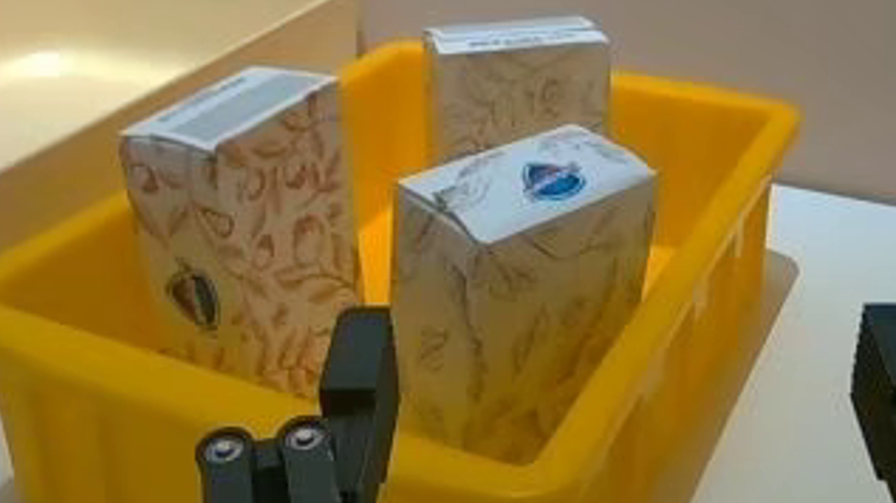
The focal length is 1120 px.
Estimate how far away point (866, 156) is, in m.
0.510
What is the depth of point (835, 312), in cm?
42.3
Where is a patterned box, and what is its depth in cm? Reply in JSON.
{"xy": [238, 170], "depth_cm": 30.8}
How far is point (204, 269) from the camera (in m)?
0.314
